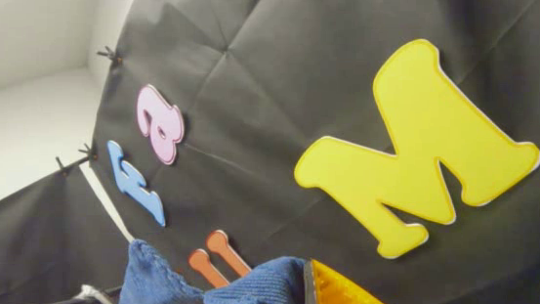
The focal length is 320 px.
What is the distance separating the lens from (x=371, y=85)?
444 millimetres

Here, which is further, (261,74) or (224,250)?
(224,250)

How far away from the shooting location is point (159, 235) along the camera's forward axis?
1007 mm

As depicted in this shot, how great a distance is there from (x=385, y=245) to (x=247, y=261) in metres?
0.384

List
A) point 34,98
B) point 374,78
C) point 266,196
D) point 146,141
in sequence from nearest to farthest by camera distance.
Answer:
1. point 374,78
2. point 266,196
3. point 146,141
4. point 34,98

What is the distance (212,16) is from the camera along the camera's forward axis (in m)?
0.601

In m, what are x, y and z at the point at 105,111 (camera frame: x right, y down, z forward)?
(-0.584, -0.153, 0.998)

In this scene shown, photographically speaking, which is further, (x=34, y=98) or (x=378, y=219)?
(x=34, y=98)

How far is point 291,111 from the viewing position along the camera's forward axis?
1.796 ft

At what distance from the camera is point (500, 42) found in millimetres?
309

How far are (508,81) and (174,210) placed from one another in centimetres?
88.9

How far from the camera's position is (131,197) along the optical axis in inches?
41.37

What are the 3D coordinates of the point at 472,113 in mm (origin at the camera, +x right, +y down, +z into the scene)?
(275, -57, 361)

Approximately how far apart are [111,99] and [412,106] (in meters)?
0.921

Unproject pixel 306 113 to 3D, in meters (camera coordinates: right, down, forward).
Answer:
(0.061, -0.074, 0.530)

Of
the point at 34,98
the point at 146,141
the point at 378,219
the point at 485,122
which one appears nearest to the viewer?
the point at 485,122

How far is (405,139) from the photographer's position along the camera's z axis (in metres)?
0.432

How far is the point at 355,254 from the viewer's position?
55.7 cm

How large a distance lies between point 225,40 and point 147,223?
77.5cm

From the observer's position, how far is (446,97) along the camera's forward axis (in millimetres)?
376

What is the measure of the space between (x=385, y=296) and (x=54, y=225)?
3.911 ft

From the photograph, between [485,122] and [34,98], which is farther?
[34,98]

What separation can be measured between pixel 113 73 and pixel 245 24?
583 millimetres
